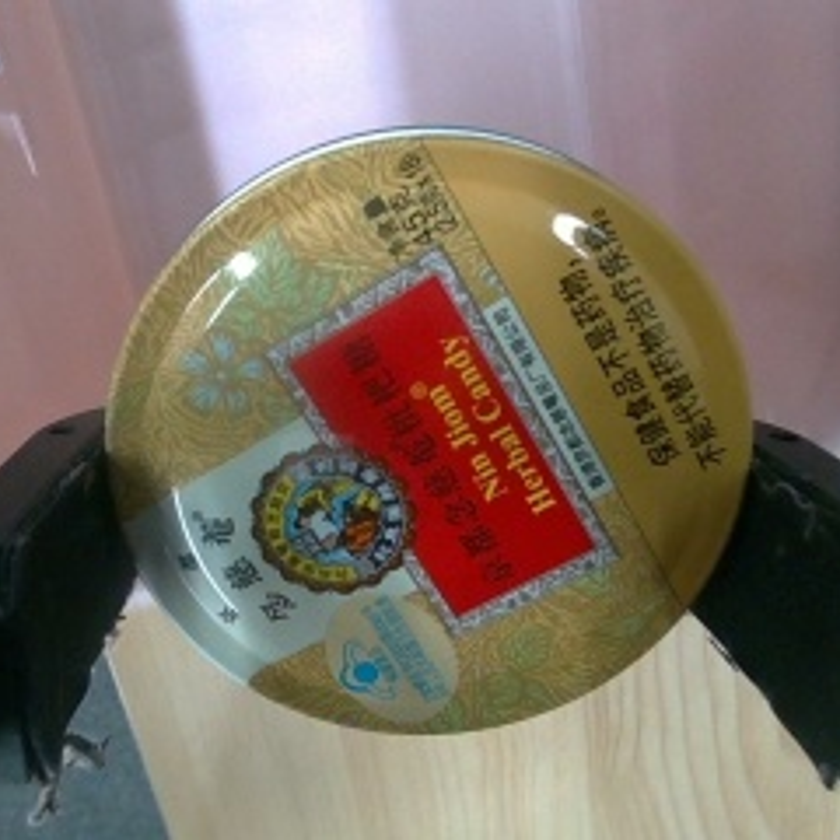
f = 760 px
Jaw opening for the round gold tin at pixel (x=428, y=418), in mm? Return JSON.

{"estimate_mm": 67}

